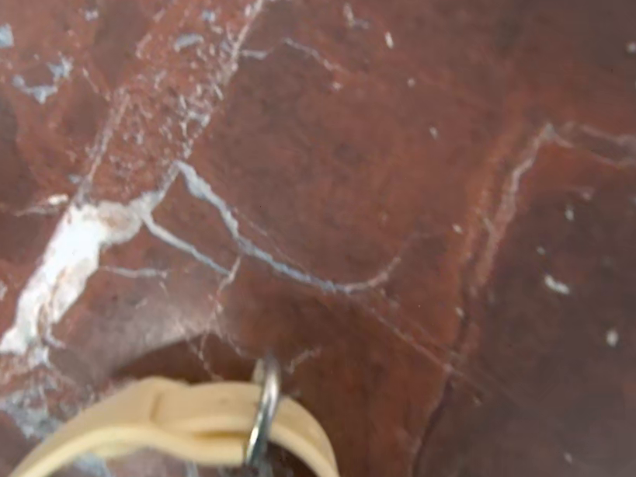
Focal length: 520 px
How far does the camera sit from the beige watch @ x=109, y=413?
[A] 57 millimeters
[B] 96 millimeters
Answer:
B
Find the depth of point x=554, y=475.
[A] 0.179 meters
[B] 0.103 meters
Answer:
B
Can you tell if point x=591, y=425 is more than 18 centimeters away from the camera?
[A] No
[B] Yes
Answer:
A
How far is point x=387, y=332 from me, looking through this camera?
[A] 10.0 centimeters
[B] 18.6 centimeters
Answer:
A
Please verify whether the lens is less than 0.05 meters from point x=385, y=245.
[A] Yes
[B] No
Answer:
B
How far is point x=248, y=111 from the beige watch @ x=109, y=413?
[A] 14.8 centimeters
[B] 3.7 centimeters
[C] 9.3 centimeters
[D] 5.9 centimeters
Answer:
D
